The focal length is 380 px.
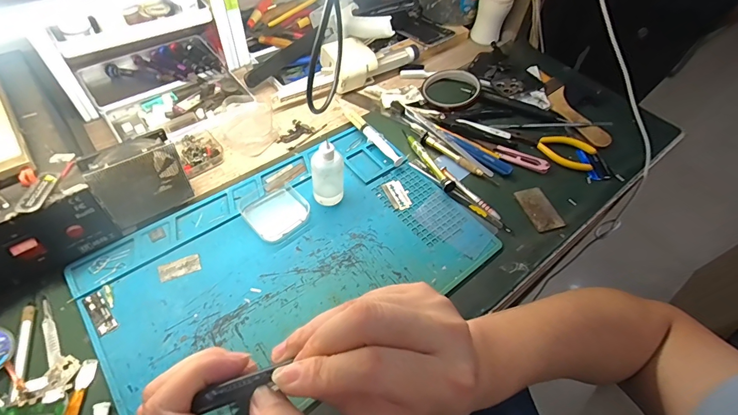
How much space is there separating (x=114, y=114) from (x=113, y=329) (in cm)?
30.7

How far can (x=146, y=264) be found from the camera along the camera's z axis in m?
0.38

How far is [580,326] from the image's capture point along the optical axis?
0.965 ft

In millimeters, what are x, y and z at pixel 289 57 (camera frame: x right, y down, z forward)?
(-123, -232, 593)

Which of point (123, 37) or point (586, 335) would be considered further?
point (123, 37)

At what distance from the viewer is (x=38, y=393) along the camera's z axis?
307mm

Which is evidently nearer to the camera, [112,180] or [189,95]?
[112,180]

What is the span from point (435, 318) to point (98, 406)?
29.0cm

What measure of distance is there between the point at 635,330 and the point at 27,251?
20.33 inches

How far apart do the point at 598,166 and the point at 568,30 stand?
56.9 centimetres

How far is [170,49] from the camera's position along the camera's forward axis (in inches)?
23.25

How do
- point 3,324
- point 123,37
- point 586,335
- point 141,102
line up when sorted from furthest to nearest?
1. point 141,102
2. point 123,37
3. point 3,324
4. point 586,335

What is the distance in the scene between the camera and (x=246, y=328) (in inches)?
13.90

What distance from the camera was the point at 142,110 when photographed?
513 millimetres

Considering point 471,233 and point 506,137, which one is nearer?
point 471,233

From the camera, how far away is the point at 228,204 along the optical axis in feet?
1.42

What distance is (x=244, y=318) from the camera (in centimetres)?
35.8

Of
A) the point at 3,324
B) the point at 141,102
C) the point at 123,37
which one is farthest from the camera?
the point at 141,102

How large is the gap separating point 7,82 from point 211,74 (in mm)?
222

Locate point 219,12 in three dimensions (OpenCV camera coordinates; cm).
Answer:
(-20.1, -26.2, 51.6)

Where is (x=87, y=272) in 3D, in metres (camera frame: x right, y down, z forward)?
(-0.274, 0.064, 0.373)

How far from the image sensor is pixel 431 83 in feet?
1.97

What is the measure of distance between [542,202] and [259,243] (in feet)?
1.09
